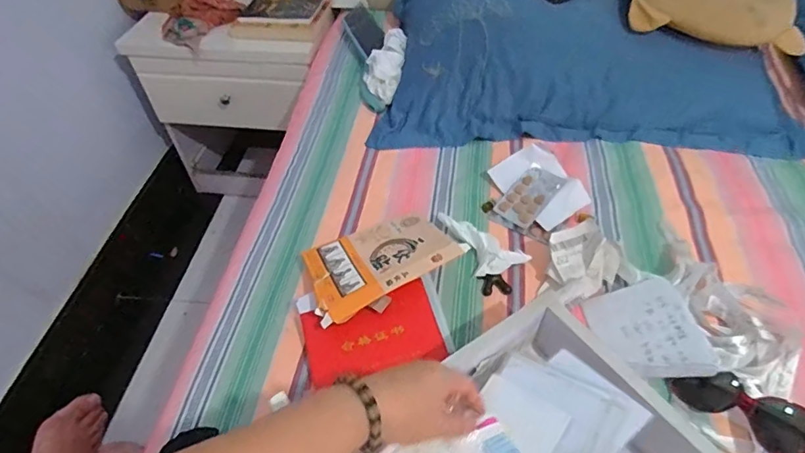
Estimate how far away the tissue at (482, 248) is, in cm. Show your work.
Edge pixels: (438, 212), (527, 262)
True span ≈ 14.4 cm
Span in the image = √((527 - 438)² + (262 - 212)²) = 102 px
Focal length ≈ 480 px
Distance = focal length · true span / span in the image = 480 · 14.4 / 102 = 67.8 cm
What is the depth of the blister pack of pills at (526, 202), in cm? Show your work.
Edge pixels: (548, 171), (507, 220)
True span ≈ 9.8 cm
Span in the image = √((548 - 507)² + (220 - 171)²) = 64 px
Distance = focal length · true span / span in the image = 480 · 9.8 / 64 = 73.5 cm
